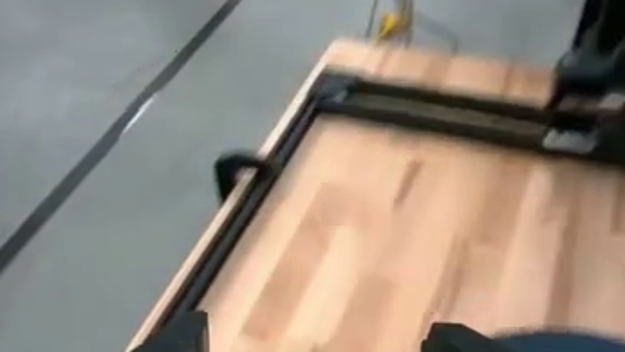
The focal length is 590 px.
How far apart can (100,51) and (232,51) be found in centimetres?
61.0

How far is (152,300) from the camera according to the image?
1.64 m

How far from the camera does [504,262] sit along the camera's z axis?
575 millimetres

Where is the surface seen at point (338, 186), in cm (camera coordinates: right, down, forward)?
(2.8, 1.3, 66.3)

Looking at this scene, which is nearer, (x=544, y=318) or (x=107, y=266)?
(x=544, y=318)

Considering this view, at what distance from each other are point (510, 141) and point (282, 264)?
298 mm

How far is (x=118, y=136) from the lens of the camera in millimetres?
2172

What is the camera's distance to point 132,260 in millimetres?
1748

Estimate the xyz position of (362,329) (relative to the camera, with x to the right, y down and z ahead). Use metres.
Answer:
(0.045, 0.141, 0.530)

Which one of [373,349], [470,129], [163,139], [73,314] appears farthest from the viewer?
[163,139]

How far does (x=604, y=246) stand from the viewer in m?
0.58

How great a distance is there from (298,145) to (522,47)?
5.966 feet

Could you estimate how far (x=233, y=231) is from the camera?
62.1cm

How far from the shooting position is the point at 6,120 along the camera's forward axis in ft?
7.55

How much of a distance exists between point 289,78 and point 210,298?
1848 mm

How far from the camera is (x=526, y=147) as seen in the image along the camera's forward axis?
2.235 ft

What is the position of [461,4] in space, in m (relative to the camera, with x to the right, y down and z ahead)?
(0.606, -0.699, 2.545)

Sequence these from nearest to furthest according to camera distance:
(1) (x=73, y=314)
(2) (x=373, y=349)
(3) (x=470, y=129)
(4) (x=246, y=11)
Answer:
(2) (x=373, y=349)
(3) (x=470, y=129)
(1) (x=73, y=314)
(4) (x=246, y=11)

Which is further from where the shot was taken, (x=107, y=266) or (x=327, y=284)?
(x=107, y=266)

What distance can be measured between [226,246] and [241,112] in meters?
1.65

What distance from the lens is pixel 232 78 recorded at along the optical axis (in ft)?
7.81

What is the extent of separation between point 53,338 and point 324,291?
4.261 ft

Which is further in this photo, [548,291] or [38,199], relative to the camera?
[38,199]
